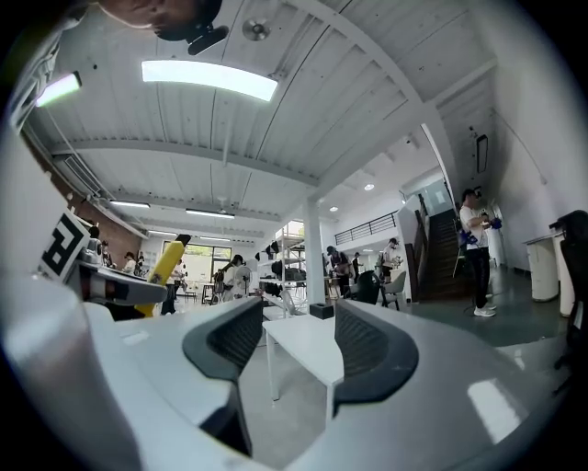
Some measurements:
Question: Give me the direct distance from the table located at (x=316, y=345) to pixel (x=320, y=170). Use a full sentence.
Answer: As the crow flies, the table located at (x=316, y=345) to pixel (x=320, y=170) is 2.39 m.

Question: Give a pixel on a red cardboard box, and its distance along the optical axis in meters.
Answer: No red cardboard box in view, so I can't say.

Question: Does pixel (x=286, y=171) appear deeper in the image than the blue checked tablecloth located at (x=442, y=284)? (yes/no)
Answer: I'd need a view that shows the blue checked tablecloth, and this one doesn't.

